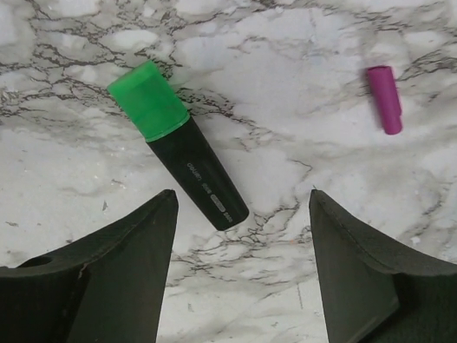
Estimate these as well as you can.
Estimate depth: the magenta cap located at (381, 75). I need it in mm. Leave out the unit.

180

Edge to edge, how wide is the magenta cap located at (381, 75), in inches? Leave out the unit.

0.5

